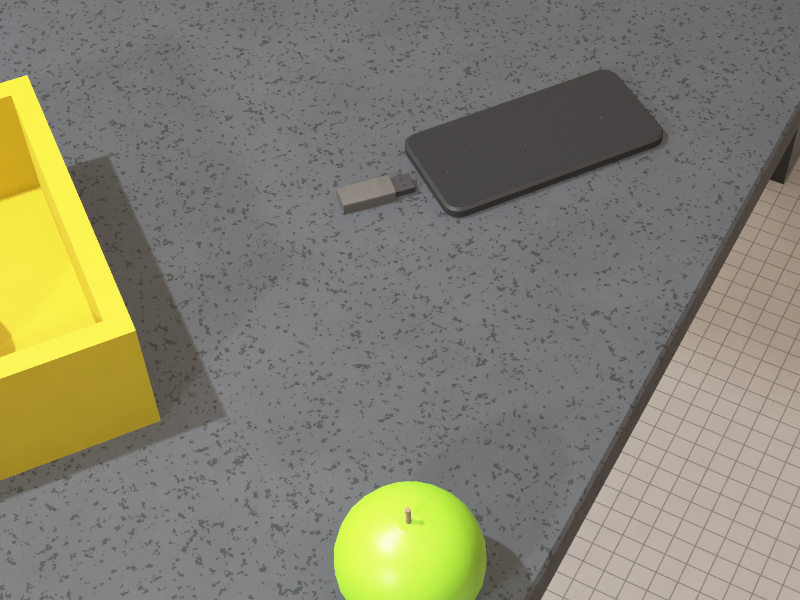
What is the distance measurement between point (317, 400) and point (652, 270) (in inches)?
7.90

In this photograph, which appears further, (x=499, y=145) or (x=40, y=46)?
(x=40, y=46)

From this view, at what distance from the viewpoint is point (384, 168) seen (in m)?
0.84

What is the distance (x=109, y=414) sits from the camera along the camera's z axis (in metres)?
0.71

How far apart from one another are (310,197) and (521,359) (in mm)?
167

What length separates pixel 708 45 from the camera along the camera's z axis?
2.960 feet

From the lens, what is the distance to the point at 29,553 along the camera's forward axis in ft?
2.24

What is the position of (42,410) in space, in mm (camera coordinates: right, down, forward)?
(-172, 53, 685)

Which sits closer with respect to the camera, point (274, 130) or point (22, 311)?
point (22, 311)

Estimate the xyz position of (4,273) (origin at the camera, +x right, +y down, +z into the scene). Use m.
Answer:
(-0.221, -0.015, 0.793)

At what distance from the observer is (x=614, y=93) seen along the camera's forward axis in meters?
0.86

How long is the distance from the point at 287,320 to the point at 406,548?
19.7 cm

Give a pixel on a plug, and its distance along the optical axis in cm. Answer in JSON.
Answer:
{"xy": [373, 192], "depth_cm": 81.7}

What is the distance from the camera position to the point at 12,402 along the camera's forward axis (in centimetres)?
67.2

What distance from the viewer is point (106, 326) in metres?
0.68

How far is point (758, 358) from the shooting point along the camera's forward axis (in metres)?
1.84

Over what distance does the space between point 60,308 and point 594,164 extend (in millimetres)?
315

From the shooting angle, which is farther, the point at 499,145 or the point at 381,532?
the point at 499,145
